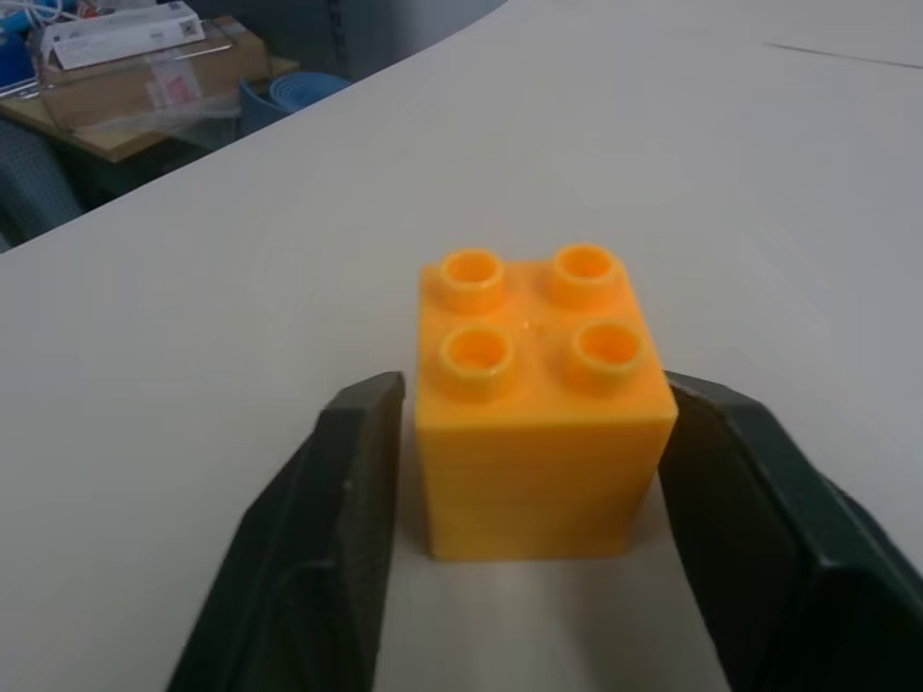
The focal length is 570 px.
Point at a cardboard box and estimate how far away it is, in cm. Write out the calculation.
Position in the image: (165, 90)
Endpoints: (50, 111), (266, 56)
Size in the image = √((266 − 50)² + (111 − 56)²) = 223 px
Physical size ≈ 28.5 cm
Depth = focal length × physical size / size in the image = 570 × 28.5 / 223 = 72.8 cm
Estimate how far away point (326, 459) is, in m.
0.069
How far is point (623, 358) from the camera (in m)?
0.078
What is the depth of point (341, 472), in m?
0.066
